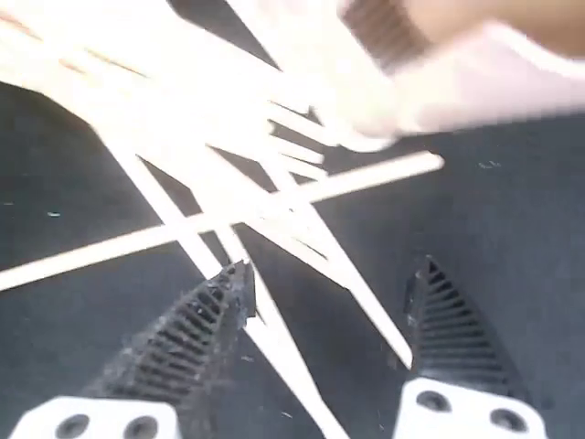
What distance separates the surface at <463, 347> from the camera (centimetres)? 8.8 cm
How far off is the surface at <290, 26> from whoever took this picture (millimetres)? 158 mm
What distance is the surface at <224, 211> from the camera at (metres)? 0.167 m
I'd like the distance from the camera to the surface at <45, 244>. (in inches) 6.0 in
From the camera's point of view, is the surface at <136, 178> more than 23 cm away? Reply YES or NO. NO
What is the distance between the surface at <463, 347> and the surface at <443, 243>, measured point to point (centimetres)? 11.1 cm
